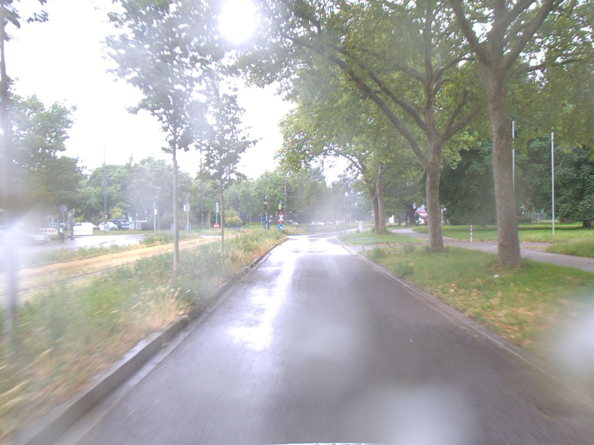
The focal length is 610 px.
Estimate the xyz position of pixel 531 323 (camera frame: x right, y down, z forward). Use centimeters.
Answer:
(334, 138, 856)

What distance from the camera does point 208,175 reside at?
20126mm

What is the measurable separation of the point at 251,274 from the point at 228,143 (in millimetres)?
4788

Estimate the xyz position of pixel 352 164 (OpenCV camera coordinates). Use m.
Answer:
(4.86, -4.83, 52.62)

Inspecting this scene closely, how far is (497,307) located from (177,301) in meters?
5.39

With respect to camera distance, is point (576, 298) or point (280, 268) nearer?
point (576, 298)

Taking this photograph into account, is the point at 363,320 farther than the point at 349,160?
No

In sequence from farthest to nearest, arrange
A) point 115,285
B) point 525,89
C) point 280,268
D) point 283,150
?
1. point 283,150
2. point 525,89
3. point 280,268
4. point 115,285

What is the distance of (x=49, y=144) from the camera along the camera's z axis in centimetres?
5366

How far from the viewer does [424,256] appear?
2171cm

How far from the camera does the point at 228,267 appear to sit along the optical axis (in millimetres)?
15011

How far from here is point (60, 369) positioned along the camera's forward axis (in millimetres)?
5379

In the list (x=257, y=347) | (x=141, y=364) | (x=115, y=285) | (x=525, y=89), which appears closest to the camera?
(x=141, y=364)

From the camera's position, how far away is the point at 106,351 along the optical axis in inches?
250

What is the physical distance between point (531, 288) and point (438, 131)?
1830 centimetres

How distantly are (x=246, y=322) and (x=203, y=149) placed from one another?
11685 mm

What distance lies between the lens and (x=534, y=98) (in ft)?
91.4

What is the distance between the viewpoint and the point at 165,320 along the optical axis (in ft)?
27.5

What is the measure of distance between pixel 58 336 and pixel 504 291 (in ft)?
27.5

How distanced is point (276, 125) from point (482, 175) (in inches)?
714

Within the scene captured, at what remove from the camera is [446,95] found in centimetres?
2762

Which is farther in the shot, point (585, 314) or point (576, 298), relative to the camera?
point (576, 298)

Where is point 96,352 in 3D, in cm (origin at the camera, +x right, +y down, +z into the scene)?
(-206, 127, 634)
